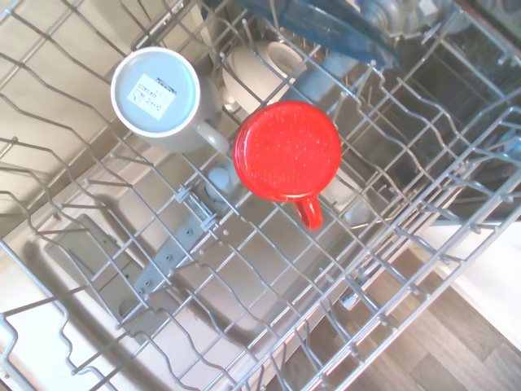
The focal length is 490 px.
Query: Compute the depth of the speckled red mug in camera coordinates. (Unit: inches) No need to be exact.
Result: Looks like 15 in.
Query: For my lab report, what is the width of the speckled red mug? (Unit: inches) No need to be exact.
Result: Maybe 3 in.
